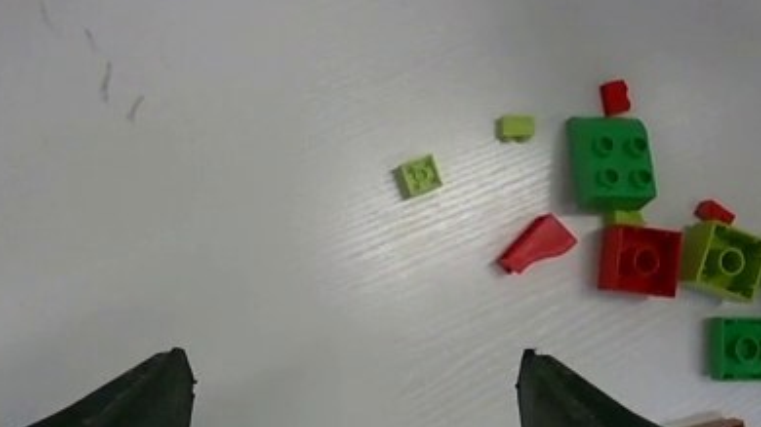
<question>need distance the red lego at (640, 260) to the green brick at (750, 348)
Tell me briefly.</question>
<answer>Roughly 7.6 cm in a straight line.</answer>
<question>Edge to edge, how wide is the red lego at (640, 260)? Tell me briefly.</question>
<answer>Maybe 3.7 cm.</answer>
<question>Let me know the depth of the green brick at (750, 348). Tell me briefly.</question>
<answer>Maybe 38.2 cm.</answer>
